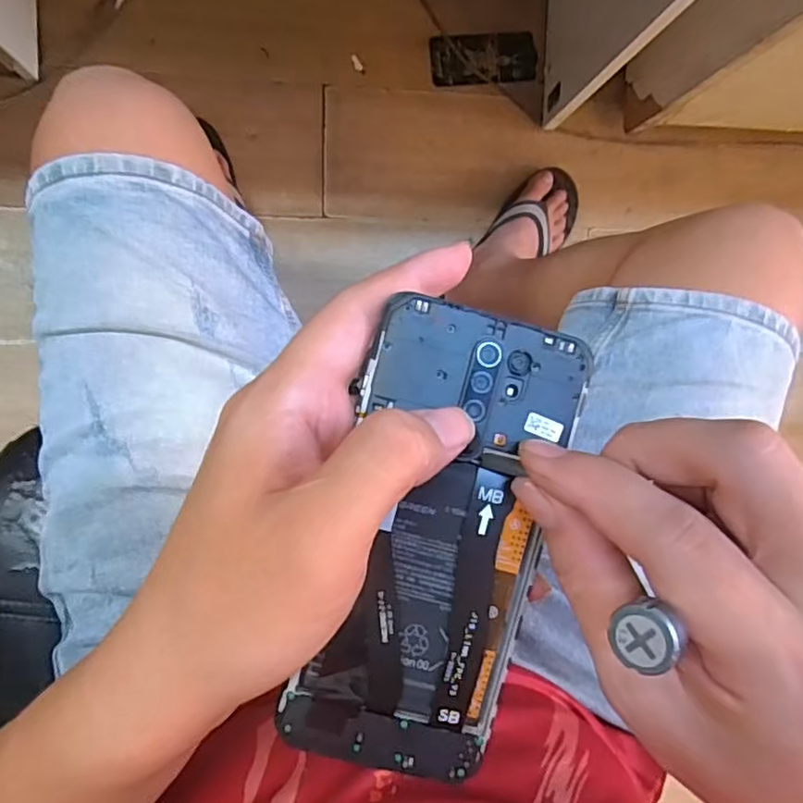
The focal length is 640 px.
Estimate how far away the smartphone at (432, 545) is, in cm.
21.5
